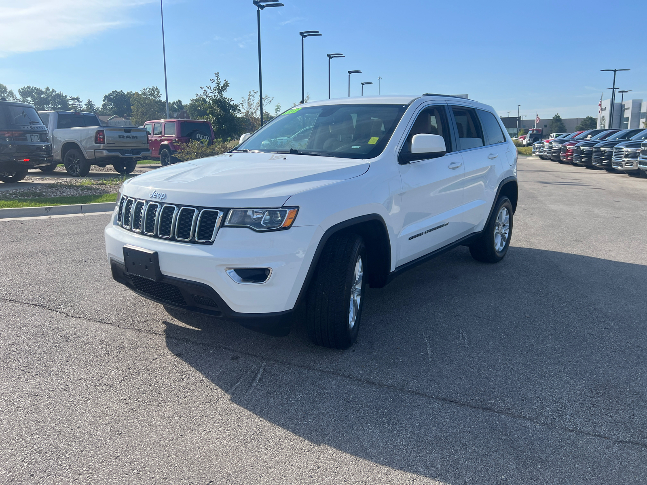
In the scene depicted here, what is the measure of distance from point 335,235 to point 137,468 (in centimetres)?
181

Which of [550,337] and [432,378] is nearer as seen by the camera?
[432,378]

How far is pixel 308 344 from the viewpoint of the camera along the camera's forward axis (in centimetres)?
375

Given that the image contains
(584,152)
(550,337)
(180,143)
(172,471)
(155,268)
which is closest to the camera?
(172,471)

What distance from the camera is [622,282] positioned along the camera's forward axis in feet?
17.8

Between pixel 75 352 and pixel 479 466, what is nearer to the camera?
pixel 479 466

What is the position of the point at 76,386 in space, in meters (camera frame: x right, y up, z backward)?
(-1.49, -0.87, -3.12)

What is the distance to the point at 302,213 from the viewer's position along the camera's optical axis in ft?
10.2

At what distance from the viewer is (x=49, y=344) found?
146 inches

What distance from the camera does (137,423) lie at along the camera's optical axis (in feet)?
8.97

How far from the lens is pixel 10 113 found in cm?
1230

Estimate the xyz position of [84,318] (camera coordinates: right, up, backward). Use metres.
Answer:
(-1.93, -0.61, -4.19)

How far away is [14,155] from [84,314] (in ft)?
32.9

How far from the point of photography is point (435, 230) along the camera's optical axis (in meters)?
4.58

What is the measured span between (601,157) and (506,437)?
75.8ft

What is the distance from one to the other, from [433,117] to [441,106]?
283 millimetres

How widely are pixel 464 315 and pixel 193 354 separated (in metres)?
2.26

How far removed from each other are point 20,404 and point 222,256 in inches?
54.7

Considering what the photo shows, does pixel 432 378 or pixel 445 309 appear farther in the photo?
pixel 445 309

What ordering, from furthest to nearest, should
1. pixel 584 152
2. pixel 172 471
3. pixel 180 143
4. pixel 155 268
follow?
1. pixel 584 152
2. pixel 180 143
3. pixel 155 268
4. pixel 172 471

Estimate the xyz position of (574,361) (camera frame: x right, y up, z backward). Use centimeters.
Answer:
(171, -81, -354)

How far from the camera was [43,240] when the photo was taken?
6977 millimetres

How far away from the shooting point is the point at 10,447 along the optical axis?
8.24 ft
